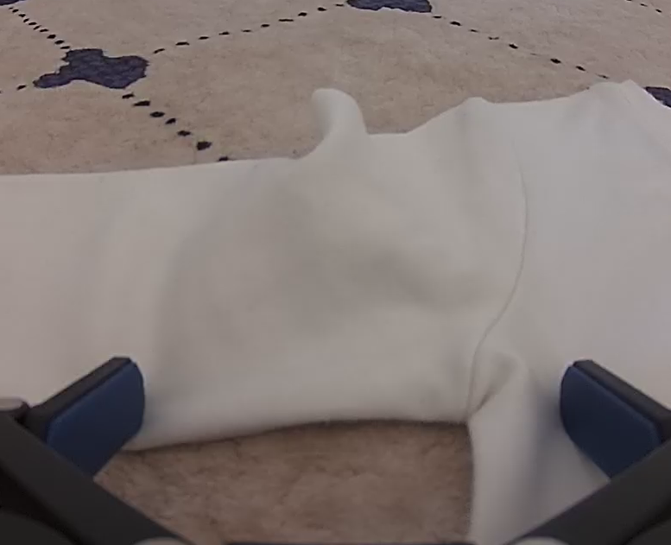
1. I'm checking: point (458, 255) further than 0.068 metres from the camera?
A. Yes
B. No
A. Yes
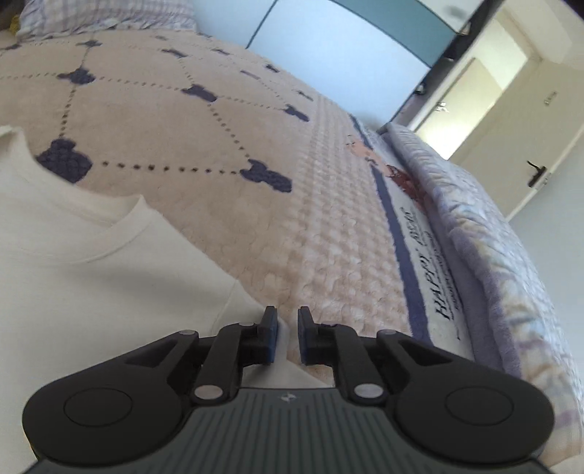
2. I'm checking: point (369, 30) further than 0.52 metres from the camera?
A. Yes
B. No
A. Yes
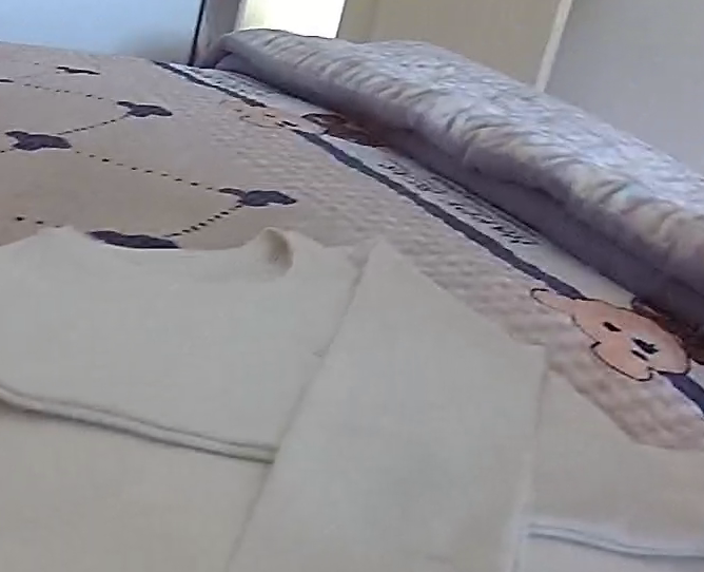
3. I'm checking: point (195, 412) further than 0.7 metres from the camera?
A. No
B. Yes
A. No
